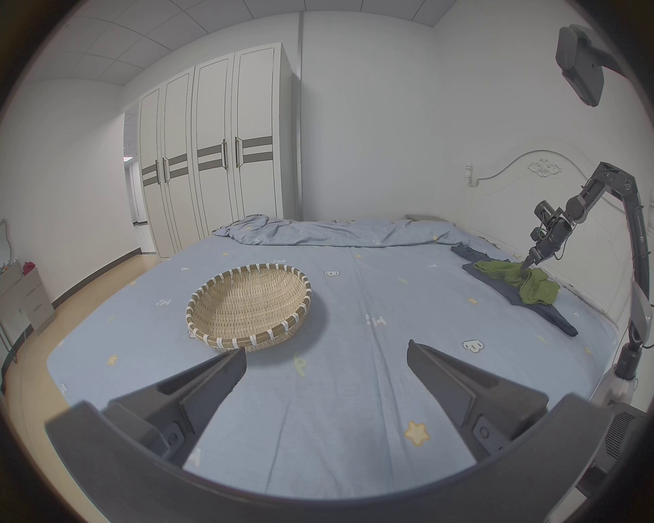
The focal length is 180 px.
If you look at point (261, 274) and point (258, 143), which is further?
point (258, 143)

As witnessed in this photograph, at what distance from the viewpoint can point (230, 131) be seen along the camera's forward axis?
41.97 inches

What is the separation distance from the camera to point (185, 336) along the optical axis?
0.31 metres

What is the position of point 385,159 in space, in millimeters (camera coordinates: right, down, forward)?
(596, -1046, 1602)

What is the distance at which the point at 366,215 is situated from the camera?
1.84m

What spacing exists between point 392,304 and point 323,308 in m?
0.18

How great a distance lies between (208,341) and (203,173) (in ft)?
5.04

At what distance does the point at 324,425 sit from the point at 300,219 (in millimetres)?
1829

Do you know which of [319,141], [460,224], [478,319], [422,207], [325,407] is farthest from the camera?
[422,207]

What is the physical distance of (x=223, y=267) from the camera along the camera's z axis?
630 mm

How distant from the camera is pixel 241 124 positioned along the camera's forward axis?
1.05 meters

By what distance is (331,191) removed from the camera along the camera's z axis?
1754 millimetres

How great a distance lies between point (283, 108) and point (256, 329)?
5.230ft

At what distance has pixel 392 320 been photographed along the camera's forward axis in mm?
385

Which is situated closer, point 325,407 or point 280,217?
point 325,407

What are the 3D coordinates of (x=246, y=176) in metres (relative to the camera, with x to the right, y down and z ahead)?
(-0.623, -0.664, 1.221)

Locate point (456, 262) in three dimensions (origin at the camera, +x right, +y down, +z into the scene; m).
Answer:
(0.584, 0.002, 0.685)

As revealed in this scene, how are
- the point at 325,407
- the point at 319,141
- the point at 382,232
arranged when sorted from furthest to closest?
the point at 319,141
the point at 382,232
the point at 325,407

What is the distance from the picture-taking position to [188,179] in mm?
1197

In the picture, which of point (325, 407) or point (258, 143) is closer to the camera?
point (325, 407)

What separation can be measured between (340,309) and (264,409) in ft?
0.89

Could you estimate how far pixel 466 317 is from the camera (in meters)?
0.37

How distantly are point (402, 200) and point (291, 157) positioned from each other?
4.034ft
